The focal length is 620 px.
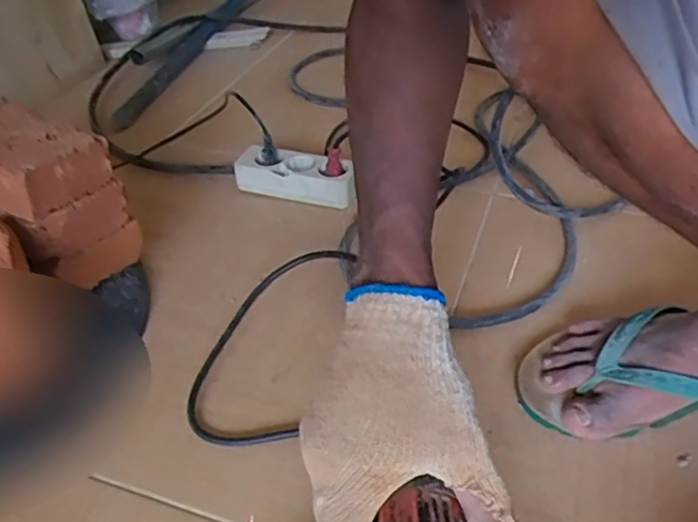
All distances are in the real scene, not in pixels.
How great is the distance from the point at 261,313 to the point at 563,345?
11.41 inches

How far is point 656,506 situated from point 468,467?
240mm

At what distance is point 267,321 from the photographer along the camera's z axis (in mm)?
624

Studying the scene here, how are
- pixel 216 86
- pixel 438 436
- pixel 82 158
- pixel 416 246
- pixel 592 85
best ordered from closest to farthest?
pixel 592 85
pixel 438 436
pixel 416 246
pixel 82 158
pixel 216 86

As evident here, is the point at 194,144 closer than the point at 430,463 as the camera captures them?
No

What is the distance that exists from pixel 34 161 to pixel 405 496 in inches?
15.64

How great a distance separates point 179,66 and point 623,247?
842mm

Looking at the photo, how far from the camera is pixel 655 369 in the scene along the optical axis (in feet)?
1.636

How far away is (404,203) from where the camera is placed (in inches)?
14.32

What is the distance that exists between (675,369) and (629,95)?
303 mm

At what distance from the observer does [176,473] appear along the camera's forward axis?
502 millimetres

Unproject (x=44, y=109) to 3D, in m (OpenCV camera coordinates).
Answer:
(-0.544, -0.272, 1.108)

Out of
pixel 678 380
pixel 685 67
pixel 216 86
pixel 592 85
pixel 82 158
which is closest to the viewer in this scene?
pixel 685 67

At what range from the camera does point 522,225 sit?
28.97 inches

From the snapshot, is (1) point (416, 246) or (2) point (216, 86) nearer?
(1) point (416, 246)

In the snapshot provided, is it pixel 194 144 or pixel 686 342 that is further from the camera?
pixel 194 144

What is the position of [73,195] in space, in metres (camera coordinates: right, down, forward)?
(-0.242, -0.057, 0.546)

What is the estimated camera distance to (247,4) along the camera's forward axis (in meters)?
1.328

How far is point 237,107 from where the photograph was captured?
3.159ft

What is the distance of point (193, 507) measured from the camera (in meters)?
0.479

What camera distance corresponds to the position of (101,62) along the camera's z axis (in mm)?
1156

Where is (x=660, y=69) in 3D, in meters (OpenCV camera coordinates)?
(0.132, -0.081, 0.263)

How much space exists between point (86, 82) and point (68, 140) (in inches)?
26.53
